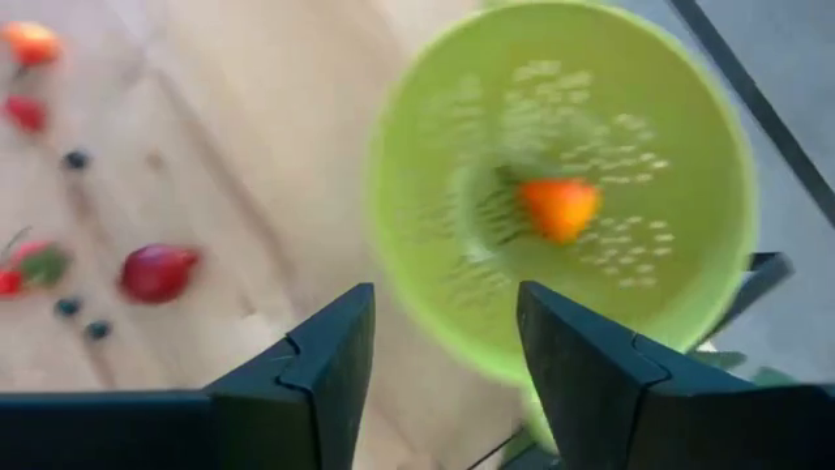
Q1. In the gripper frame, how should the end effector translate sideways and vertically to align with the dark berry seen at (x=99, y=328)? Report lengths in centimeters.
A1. left: 26.4 centimeters and down: 13.4 centimeters

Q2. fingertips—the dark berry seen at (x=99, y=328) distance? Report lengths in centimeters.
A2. 35.5 centimeters

